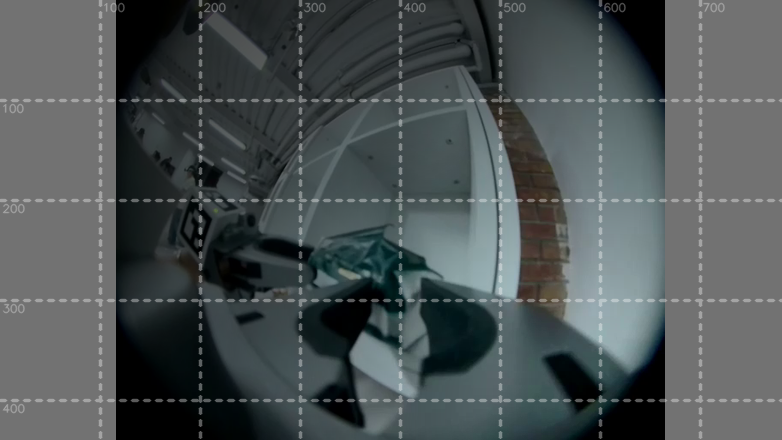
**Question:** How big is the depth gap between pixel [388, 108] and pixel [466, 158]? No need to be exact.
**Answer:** Approximately 169 millimeters.

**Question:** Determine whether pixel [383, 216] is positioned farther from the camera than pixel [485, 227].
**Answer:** Yes.

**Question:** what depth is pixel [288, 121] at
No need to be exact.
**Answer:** Approximately 1559 millimeters.

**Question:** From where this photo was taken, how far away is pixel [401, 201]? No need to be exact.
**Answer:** Approximately 432 millimeters.

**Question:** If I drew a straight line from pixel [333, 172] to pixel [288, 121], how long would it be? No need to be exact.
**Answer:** Approximately 2631 millimeters.

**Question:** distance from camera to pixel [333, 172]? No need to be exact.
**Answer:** Approximately 255 millimeters.

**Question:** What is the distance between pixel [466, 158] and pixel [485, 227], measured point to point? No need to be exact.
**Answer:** Approximately 200 millimeters.

